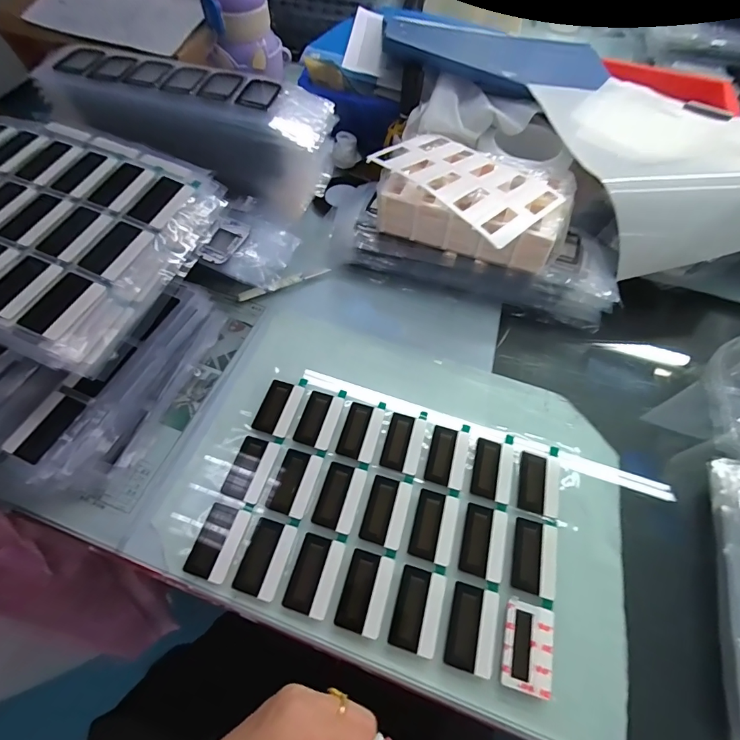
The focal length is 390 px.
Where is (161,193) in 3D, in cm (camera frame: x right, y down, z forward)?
(-18.7, -15.8, 35.0)

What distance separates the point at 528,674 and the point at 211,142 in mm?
561

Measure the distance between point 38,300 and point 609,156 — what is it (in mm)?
539

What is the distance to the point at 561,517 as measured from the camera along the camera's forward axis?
329 millimetres

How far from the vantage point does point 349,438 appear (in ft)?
1.17

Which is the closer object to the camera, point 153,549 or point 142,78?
point 153,549

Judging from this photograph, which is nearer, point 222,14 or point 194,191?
point 194,191

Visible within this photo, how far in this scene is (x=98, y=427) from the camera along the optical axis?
1.048 ft

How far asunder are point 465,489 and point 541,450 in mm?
83

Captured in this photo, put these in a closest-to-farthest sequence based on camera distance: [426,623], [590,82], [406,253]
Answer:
[426,623] < [406,253] < [590,82]

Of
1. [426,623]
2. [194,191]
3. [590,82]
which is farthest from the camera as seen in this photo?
[590,82]

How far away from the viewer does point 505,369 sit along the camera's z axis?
1.343 ft

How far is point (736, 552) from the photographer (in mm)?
299

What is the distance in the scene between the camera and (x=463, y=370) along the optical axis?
41.2 cm

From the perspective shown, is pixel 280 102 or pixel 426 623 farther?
pixel 280 102

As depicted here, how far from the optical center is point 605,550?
319mm

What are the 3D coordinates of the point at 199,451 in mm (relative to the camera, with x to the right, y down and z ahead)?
(-154, 73, 351)

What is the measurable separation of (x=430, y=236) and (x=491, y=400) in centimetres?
18.3

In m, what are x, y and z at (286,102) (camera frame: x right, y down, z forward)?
(-0.087, -0.279, 0.407)

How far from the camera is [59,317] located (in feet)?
0.94

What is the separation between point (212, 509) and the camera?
322 millimetres

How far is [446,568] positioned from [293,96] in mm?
475

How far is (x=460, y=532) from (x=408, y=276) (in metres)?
0.28
